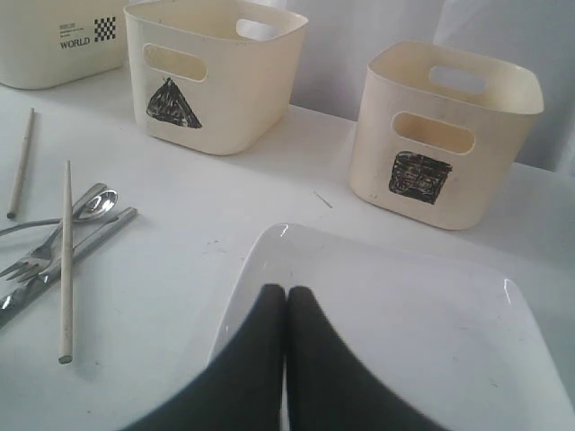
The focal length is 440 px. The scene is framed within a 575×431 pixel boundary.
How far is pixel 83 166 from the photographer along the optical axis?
498mm

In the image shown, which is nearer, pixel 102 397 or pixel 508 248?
pixel 102 397

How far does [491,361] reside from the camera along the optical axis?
342mm

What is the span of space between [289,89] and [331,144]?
10.7cm

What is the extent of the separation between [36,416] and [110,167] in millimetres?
295

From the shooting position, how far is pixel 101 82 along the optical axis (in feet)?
2.332

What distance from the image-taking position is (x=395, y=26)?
706 millimetres

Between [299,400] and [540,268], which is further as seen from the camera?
[540,268]

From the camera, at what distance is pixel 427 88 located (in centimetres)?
65.0

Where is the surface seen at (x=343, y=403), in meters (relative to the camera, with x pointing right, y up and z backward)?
(0.008, -0.030, -0.064)

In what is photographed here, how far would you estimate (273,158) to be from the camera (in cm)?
57.7

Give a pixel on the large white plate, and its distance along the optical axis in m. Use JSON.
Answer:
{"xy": [405, 331], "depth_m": 0.355}

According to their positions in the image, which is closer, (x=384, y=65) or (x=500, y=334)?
(x=500, y=334)

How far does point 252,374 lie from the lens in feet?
0.245

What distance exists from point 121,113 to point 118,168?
15.5cm

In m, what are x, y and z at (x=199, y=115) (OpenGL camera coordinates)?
(-0.104, 0.094, -0.526)

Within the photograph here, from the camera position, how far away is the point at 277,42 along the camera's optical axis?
0.528m

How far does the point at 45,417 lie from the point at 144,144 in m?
0.359
